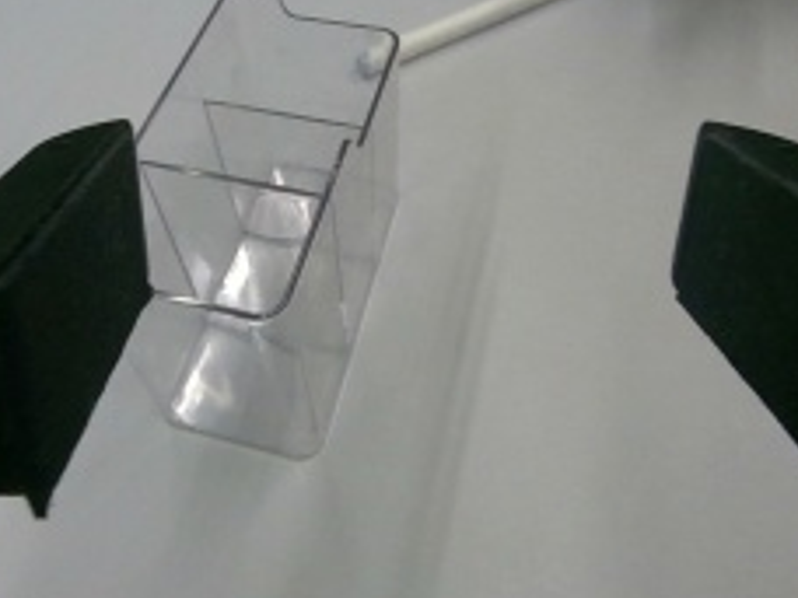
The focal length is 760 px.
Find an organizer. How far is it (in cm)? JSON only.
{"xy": [267, 141], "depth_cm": 30.9}
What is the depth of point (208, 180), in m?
0.241
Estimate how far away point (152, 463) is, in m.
0.270
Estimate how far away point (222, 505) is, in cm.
26.0
